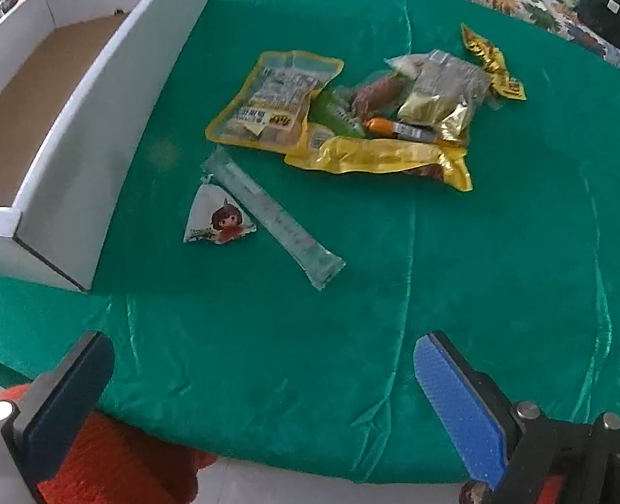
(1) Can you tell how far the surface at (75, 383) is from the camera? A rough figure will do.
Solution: roughly 8 cm
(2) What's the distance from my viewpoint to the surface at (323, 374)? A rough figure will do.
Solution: roughly 24 cm
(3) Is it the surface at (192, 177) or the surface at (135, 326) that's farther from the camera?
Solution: the surface at (192, 177)
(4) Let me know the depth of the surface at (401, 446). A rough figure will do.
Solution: roughly 22 cm
